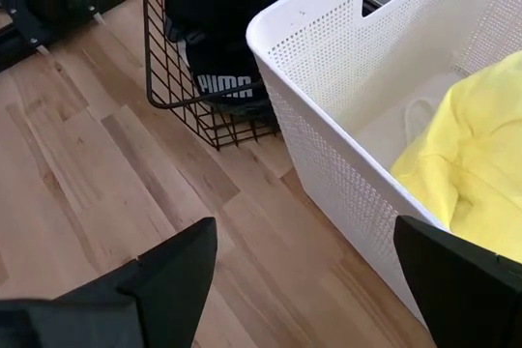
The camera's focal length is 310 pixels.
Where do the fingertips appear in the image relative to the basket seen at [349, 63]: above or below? Below.
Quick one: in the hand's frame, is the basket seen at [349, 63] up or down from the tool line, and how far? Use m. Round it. 0.05 metres up.
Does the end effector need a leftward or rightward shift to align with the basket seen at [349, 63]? Right.
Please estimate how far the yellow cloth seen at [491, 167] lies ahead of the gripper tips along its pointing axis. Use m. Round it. About 0.13 metres.
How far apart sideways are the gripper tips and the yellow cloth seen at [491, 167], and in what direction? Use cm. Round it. 15 centimetres to the right.
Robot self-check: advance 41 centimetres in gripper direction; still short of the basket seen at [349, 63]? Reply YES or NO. NO.
